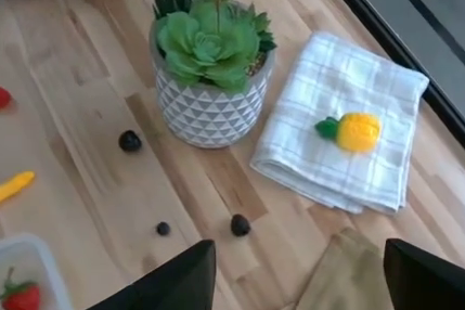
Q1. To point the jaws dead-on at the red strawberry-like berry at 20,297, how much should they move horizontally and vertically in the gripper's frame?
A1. Left by 0.252 m / down by 0.155 m.

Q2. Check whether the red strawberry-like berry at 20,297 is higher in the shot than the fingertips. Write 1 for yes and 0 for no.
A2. 0.

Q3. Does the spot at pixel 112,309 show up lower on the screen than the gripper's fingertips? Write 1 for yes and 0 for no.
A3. 1.

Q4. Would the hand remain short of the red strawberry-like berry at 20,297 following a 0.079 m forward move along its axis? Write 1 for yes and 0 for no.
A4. 1

